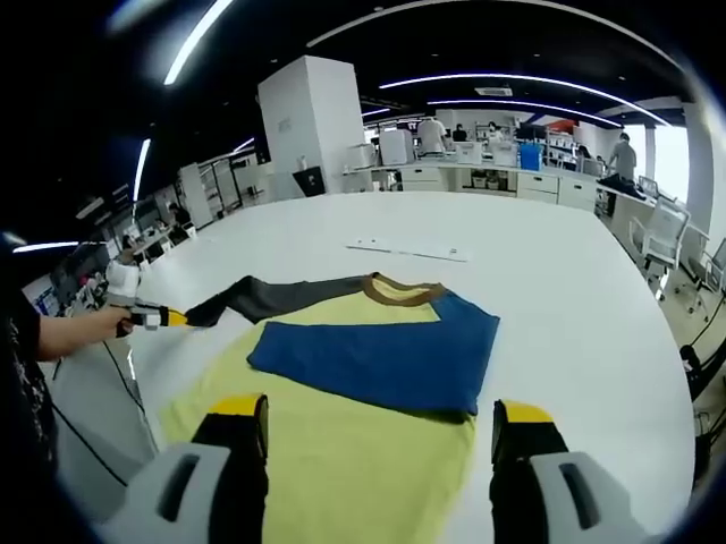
Does the camera see pixel (340,144) from a shorter distance than pixel (205,210)? (Y/N)
Answer:
Y
Of pixel (445,291) and pixel (389,229), which lies nearer to the camera?
Answer:
pixel (445,291)
Along the viewing direction, how far away is pixel (285,188)? [mm] Digits only.
Answer:
2889
distance from camera to pixel (286,223)? [mm] Digits only.
Answer:
931
